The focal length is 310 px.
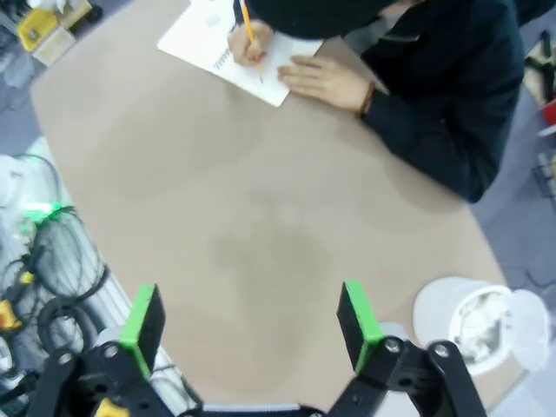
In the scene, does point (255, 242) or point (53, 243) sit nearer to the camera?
point (255, 242)

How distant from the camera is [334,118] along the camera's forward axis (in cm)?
52.3

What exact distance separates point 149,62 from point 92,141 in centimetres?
18.9

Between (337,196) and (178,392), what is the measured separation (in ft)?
1.841

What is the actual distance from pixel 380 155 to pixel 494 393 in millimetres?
574

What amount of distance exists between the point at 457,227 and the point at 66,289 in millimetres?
876

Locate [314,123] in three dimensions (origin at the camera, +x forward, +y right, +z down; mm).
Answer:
(522, 63, -158)

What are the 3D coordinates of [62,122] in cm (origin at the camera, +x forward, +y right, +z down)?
(52.6, -44.3, -19.4)

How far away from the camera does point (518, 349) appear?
0.340 m

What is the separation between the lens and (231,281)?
0.509 meters

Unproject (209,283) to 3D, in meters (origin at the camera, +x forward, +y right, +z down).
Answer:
(0.509, -0.113, 0.112)

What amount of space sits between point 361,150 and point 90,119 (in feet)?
1.696

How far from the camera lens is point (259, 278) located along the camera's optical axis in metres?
0.509

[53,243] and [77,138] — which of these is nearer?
[77,138]

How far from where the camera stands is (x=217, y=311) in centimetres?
50.6

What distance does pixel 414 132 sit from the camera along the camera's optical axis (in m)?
0.464

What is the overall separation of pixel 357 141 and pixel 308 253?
0.681 ft

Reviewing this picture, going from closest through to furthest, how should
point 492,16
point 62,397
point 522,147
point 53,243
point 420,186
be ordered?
1. point 62,397
2. point 492,16
3. point 420,186
4. point 53,243
5. point 522,147

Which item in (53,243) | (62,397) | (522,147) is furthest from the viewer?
(522,147)

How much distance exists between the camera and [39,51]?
4.209ft

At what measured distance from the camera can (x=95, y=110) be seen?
20.74 inches

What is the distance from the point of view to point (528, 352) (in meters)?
0.308

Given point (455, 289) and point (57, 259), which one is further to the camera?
point (57, 259)
